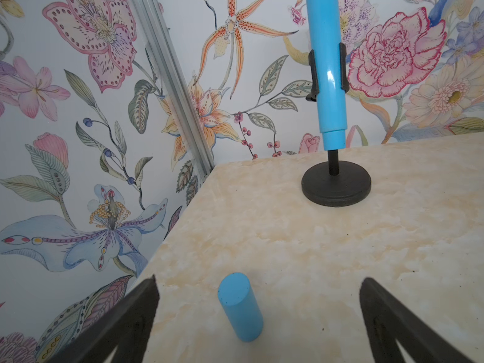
left/right distance from the fingertips to the stem near (121, 266)
In cm, please.
22.4 to the left
How far does the TCP still need to travel forward to reach the level of the stem near (121, 266), in cm? Digits only.
17.4
